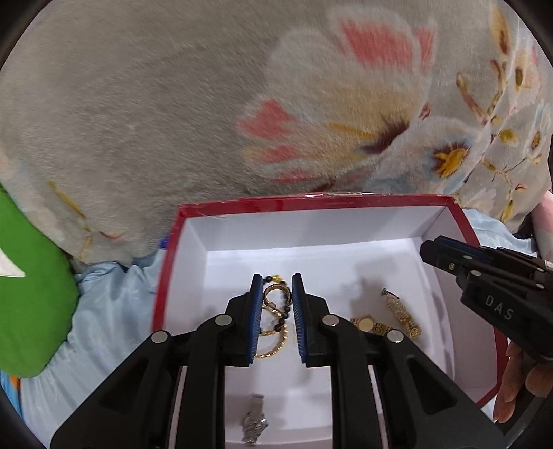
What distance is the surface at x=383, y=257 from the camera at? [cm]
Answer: 25.2 cm.
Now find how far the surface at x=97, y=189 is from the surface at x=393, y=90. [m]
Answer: 0.296 m.
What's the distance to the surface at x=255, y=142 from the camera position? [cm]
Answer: 17.1 cm.
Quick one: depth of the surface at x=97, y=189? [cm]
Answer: 16.1 cm.
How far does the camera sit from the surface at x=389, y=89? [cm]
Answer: 13.4 cm.
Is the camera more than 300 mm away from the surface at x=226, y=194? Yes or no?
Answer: No.
